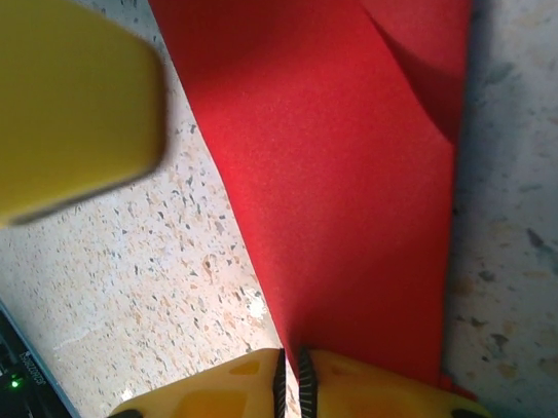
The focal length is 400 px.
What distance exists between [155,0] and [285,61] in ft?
0.118

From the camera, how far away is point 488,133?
0.053m

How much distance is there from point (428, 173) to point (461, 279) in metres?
0.018

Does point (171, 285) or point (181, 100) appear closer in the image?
point (181, 100)

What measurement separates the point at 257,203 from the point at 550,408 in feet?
0.204

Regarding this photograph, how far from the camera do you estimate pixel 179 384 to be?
71mm

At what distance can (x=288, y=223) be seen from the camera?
0.083 m

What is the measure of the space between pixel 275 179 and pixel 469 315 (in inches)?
1.70

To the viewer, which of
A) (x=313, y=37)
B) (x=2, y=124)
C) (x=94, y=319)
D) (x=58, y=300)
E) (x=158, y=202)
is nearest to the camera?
(x=2, y=124)

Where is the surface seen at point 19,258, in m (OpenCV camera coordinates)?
(-0.180, 0.034, 0.279)

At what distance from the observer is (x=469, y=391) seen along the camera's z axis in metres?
0.066

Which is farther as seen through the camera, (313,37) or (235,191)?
(235,191)

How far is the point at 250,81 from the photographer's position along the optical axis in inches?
3.07

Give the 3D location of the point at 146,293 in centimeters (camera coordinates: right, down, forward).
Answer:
(-4.8, 3.1, 14.6)

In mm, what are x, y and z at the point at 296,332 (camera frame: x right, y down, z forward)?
(4, 28, 91)

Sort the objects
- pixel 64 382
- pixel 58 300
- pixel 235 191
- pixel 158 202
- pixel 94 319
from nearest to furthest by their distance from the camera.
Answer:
pixel 235 191, pixel 158 202, pixel 94 319, pixel 58 300, pixel 64 382

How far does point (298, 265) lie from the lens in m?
0.085

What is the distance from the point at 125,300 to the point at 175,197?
70 millimetres

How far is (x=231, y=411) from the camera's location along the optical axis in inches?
2.66

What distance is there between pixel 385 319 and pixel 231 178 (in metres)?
0.044

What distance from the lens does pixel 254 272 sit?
9.8 cm

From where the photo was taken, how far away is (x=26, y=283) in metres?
0.285

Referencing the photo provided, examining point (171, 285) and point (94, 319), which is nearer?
point (171, 285)
